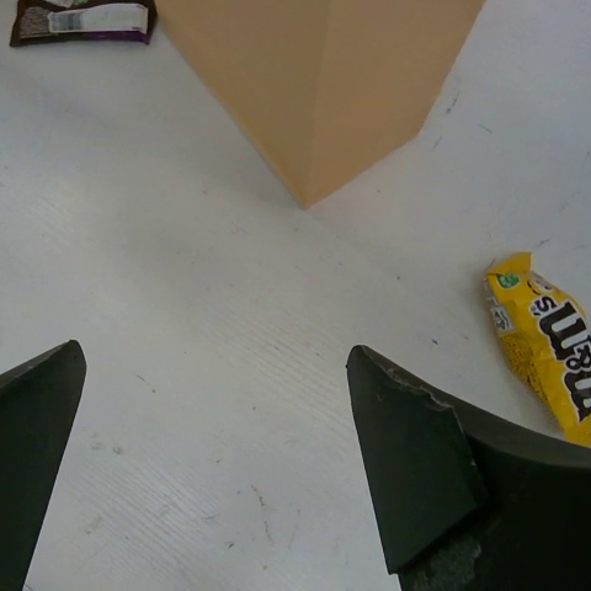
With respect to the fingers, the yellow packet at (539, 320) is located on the right.
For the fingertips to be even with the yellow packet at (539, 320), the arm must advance 97 mm.
